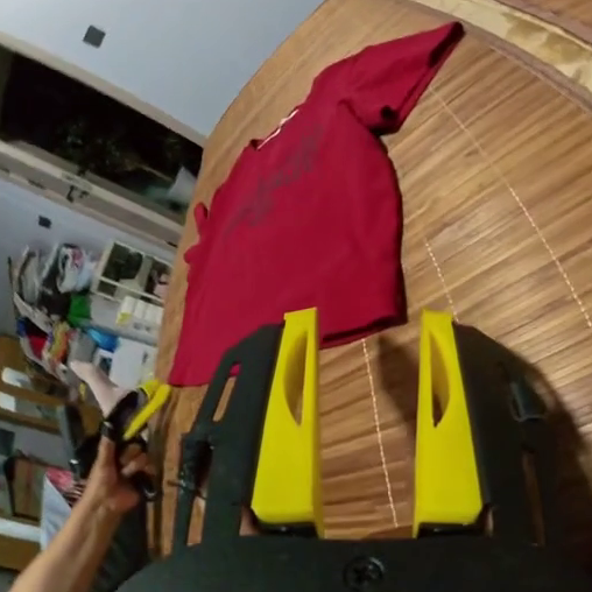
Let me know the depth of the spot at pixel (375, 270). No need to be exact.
Estimated at 27 cm.
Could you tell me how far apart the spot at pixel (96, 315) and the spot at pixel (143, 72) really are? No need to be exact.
~208 cm
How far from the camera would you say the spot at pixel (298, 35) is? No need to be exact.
Looks like 100 cm.
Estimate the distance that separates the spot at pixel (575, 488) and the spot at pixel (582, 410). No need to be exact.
~4 cm
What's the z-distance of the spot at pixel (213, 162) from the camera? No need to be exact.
It's roughly 110 cm from the lens.
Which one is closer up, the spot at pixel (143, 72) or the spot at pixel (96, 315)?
The nearer one is the spot at pixel (143, 72).
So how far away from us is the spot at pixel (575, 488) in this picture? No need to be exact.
Approximately 10 cm.
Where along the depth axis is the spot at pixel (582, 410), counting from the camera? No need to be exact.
The camera is 11 cm from the spot at pixel (582, 410).
